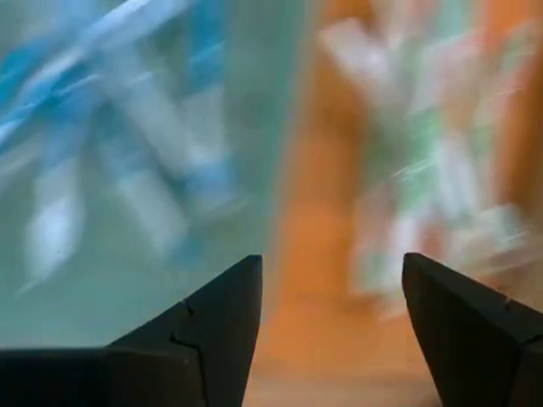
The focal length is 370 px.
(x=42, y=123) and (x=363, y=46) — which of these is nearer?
(x=42, y=123)

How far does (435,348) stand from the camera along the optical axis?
0.272 feet

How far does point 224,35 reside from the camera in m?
0.206

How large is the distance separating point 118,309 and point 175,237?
55mm

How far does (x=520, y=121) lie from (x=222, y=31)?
0.205m

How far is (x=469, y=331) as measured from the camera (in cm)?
6.9

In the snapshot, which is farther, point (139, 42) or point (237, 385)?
point (139, 42)

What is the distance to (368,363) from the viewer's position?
263 mm

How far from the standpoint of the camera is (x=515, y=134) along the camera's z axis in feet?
0.792

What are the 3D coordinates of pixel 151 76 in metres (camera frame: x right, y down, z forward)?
(-0.063, -0.068, 0.203)

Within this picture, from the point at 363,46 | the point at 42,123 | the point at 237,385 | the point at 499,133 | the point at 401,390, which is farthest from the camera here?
the point at 401,390

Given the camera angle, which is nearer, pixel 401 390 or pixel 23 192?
pixel 23 192

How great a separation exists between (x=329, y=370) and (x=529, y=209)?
0.178 meters

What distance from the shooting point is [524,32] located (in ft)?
0.747

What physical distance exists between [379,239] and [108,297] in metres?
0.171

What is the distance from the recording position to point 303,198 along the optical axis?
23.2 centimetres

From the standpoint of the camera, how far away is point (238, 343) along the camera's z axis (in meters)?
0.080

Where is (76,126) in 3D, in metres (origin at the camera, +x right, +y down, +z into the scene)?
(-0.100, -0.040, 0.200)

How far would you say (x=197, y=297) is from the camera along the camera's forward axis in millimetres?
78

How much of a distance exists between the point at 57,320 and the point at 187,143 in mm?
125

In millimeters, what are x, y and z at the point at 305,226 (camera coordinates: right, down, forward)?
(22, 15, 236)

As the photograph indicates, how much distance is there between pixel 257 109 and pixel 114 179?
3.47 inches

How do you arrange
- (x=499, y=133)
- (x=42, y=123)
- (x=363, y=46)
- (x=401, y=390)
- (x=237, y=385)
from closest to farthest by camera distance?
(x=237, y=385) < (x=42, y=123) < (x=363, y=46) < (x=499, y=133) < (x=401, y=390)
